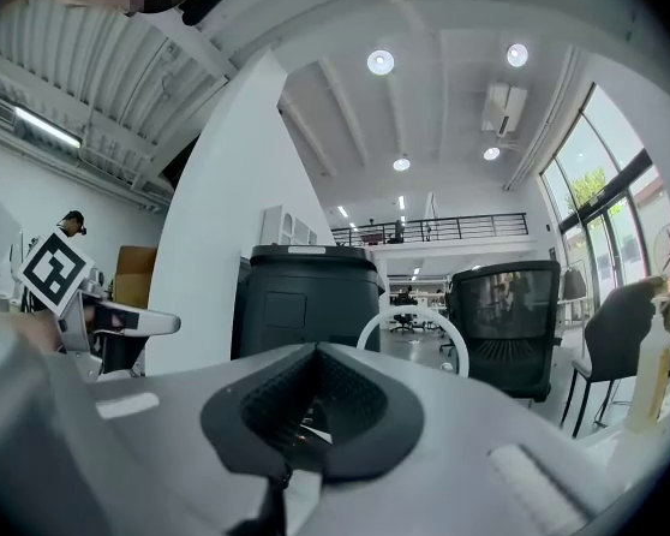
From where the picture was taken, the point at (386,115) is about 4.22 m away.
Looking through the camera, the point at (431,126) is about 4.20 m away.
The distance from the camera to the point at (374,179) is 6.06 m.
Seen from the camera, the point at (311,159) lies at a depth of 5.91 m.
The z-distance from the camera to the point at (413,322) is 6.12 m.
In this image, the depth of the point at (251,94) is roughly 0.59 m.
